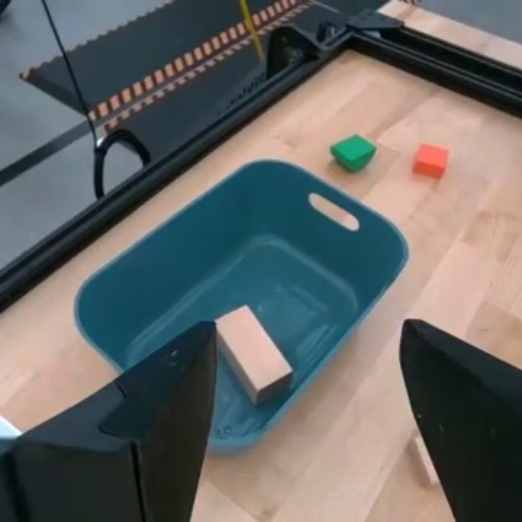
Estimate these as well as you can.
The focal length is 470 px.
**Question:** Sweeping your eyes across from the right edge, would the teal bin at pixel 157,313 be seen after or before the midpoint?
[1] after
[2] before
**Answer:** [1]

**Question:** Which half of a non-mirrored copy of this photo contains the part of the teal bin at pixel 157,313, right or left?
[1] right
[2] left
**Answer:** [2]

